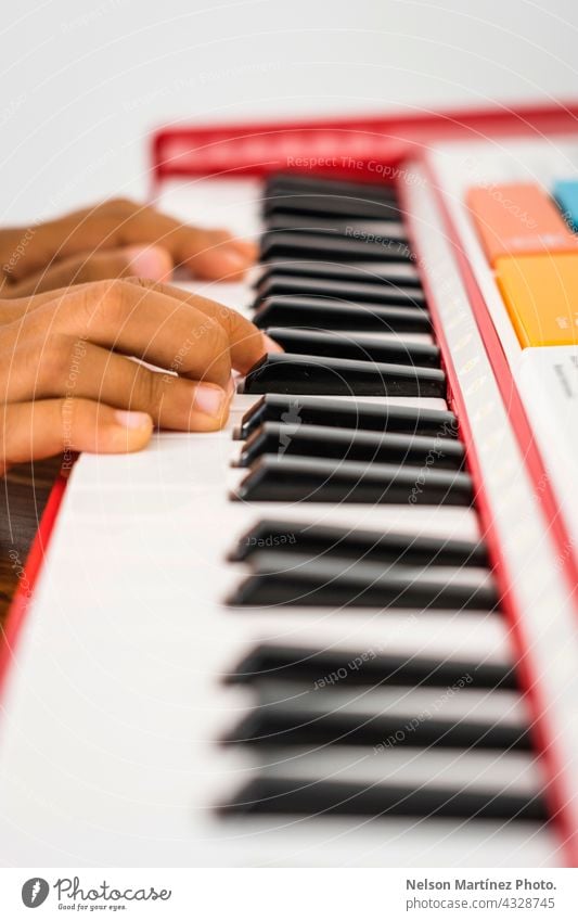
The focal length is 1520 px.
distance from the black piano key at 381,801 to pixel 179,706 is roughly 5.6 cm
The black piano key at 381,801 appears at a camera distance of 36.5 cm.
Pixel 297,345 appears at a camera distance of 51.0 cm.
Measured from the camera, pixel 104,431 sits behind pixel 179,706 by 8.2 cm.
